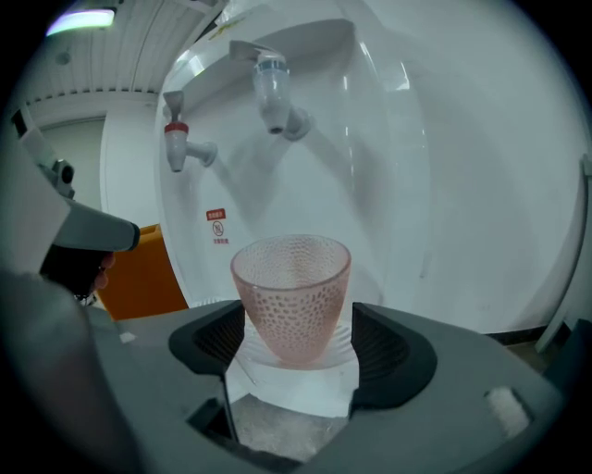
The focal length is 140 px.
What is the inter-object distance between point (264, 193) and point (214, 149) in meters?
0.089

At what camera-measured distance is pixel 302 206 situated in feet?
0.414

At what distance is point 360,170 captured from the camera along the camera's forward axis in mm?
105

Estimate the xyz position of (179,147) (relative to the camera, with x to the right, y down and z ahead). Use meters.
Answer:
(-0.114, -0.085, 0.096)

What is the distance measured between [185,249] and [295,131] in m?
0.207

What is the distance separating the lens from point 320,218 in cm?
12.5

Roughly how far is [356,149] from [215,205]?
16.0cm

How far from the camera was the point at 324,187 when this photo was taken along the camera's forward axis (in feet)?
0.382

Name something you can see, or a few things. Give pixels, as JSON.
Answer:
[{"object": "pink dimpled translucent cup", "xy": [290, 297]}, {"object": "white drip tray", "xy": [299, 381]}]

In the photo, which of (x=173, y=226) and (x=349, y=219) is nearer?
(x=349, y=219)

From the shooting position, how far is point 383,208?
108 millimetres

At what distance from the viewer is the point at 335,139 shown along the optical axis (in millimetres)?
102

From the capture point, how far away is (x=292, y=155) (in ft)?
0.380

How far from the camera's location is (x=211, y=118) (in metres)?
0.124

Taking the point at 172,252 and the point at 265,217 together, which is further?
the point at 172,252

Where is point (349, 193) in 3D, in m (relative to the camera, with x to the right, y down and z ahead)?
(0.042, -0.037, 0.112)

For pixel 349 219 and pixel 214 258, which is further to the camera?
pixel 214 258

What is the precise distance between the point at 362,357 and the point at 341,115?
176 millimetres
